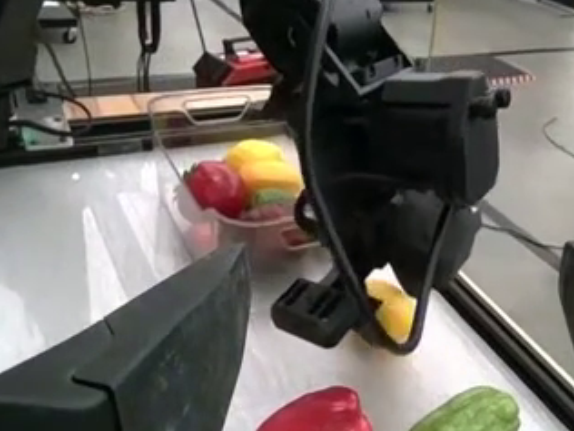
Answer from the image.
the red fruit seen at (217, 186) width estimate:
48 mm
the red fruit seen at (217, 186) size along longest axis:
68 mm
